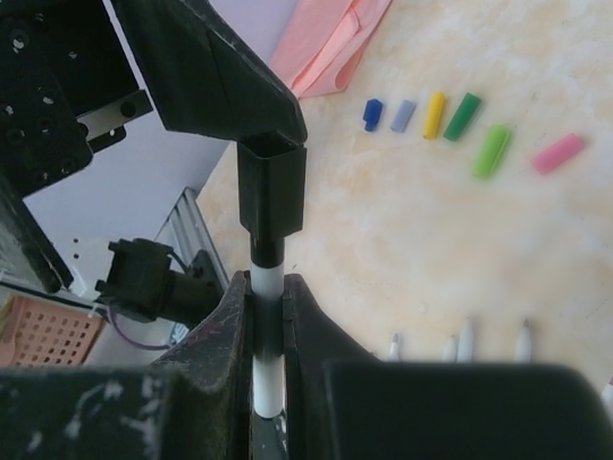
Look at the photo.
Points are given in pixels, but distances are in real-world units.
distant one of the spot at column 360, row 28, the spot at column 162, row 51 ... The spot at column 360, row 28.
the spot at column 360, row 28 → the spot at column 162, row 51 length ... 47cm.
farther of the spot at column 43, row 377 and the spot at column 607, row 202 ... The spot at column 607, row 202.
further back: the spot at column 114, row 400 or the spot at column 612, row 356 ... The spot at column 612, row 356.
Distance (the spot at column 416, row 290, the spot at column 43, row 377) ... 34cm.
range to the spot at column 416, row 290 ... 35cm.
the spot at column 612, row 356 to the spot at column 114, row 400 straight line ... 28cm.
